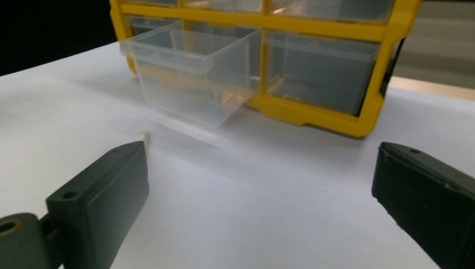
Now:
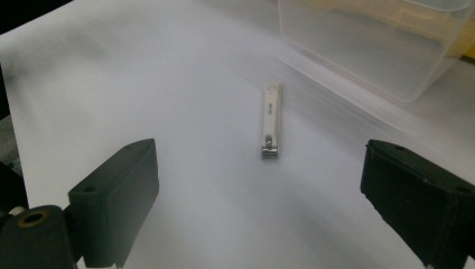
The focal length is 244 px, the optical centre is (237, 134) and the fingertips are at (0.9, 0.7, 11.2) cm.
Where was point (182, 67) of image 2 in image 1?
[71, 129]
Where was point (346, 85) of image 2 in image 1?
[192, 129]
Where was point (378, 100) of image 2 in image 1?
[209, 133]
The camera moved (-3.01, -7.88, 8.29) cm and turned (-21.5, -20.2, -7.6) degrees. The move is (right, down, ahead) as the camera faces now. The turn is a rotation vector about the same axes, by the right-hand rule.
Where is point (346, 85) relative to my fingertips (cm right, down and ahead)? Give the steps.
Match in image 1: (192, 129)
Lens distortion: small
With the camera's turn undone = (192, 129) rotated by (21.5, 20.2, 7.6) degrees = (287, 31)
Shift in x = 287 - 346 = -59 px
Pixels from centre = 287 - 237 = 50 px
Depth = (focal length * move right - pixels from centre * move ahead) / shift = (244 * (-3.01) - 50 * 8.29) / (-59) = (-734.44 - 414.5) / (-59) = -1148.94 / (-59) = 19.5 cm
Right of the camera = (x - centre x) * depth / focal length = (346 - 237) * 19.5 / 244 = 8.7 cm
Down from the camera = (y - centre y) * depth / focal length = (85 - 134) * 19.5 / 244 = -3.9 cm
Offset = (right, down, depth) - fingertips = (8.7, -3.9, 19.5) - (0.9, 0.7, 11.2) = (7.8, -4.6, 8.3) cm
Between the fingers? no
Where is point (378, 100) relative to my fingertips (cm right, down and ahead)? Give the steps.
Match in image 1: (209, 133)
Lens distortion: small
With the camera's turn undone = (209, 133) rotated by (21.5, 20.2, 7.6) degrees = (305, 37)
Shift in x = 305 - 378 = -73 px
Pixels from centre = 305 - 237 = 68 px
Depth = (focal length * move right - pixels from centre * move ahead) / shift = (244 * (-3.01) - 68 * 8.29) / (-73) = (-734.44 - 563.72) / (-73) = -1298.16 / (-73) = 17.8 cm
Right of the camera = (x - centre x) * depth / focal length = (378 - 237) * 17.8 / 244 = 10.3 cm
Down from the camera = (y - centre y) * depth / focal length = (100 - 134) * 17.8 / 244 = -2.5 cm
Offset = (right, down, depth) - fingertips = (10.3, -2.5, 17.8) - (0.9, 0.7, 11.2) = (9.4, -3.2, 6.6) cm
Between the fingers? no
